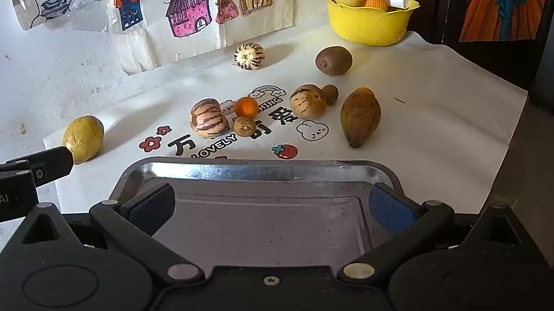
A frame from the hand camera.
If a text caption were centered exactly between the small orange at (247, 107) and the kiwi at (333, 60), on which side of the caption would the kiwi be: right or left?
right
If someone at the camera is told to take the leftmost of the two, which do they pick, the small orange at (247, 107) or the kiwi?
the small orange
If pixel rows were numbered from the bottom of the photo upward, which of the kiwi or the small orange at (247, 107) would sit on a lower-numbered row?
the small orange
